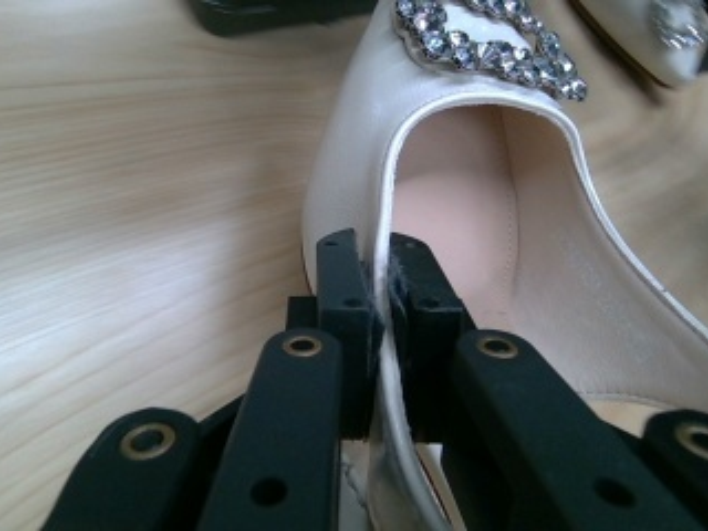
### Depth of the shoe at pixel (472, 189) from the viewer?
17.1 cm.

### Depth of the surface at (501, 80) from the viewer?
12.1 cm.

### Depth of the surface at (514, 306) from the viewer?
17.9 cm.

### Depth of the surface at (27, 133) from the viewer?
15.3 cm.

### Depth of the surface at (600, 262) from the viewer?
14.8 cm.

